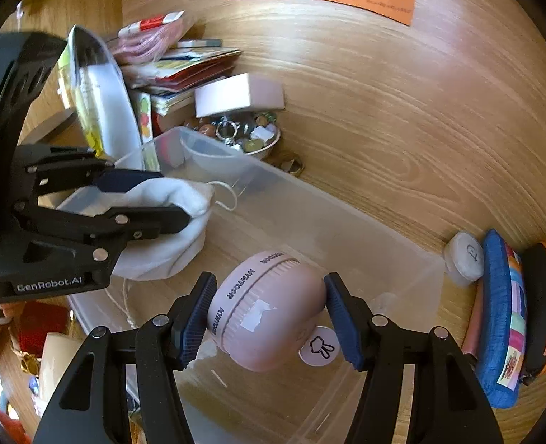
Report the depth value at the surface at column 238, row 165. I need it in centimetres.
About 17.8 centimetres.
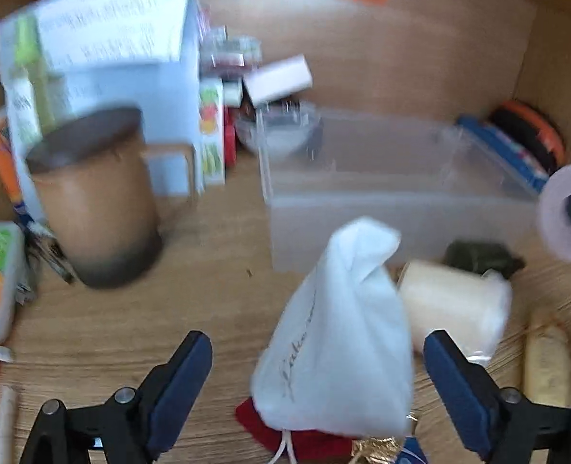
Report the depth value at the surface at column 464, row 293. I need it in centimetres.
About 14.1 centimetres.
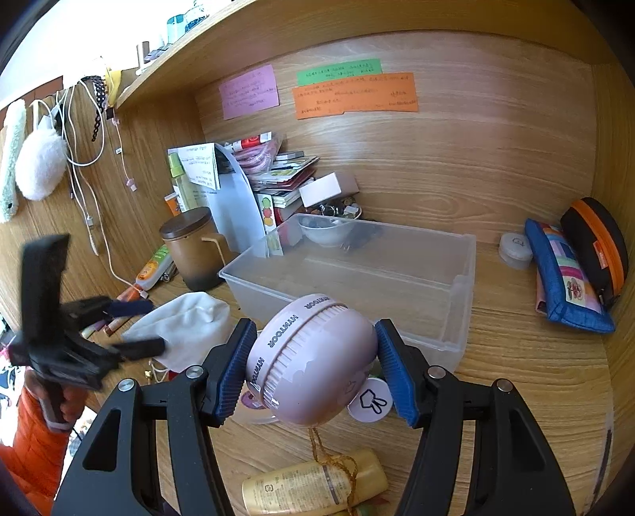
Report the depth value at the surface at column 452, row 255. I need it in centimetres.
About 26.6 centimetres.
